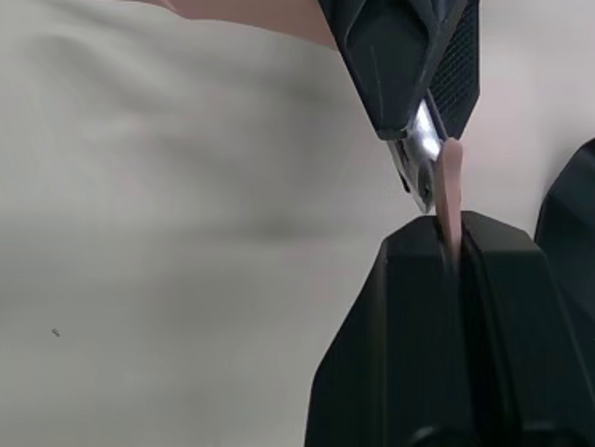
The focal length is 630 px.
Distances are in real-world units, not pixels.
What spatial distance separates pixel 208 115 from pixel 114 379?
77mm

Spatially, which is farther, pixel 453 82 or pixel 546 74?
pixel 546 74

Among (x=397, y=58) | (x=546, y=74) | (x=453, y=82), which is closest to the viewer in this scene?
(x=397, y=58)

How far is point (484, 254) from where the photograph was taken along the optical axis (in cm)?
7.5

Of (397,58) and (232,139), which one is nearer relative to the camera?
(397,58)

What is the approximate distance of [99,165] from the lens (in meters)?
0.17

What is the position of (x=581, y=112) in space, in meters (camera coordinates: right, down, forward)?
(0.136, -0.053, 0.286)

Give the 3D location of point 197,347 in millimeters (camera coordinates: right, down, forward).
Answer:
(-25, 31, 167)

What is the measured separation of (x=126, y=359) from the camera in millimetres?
159

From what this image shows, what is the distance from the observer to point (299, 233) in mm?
192

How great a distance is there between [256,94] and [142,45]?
0.04m

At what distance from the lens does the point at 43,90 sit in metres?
0.17

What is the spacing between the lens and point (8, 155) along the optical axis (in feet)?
0.53

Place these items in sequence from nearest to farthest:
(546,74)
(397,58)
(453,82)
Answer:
(397,58) → (453,82) → (546,74)

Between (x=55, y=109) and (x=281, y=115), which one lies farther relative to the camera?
(x=281, y=115)

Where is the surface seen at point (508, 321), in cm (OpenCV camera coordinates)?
(2.2, 1.1, 6.6)

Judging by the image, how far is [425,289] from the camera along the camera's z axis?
7.1 centimetres

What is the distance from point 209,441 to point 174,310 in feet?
0.11

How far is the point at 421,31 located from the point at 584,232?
17.8cm

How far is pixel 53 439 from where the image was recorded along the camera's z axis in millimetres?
147

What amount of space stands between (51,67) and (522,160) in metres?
0.18

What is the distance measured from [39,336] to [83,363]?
0.038 feet

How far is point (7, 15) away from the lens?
0.17 m
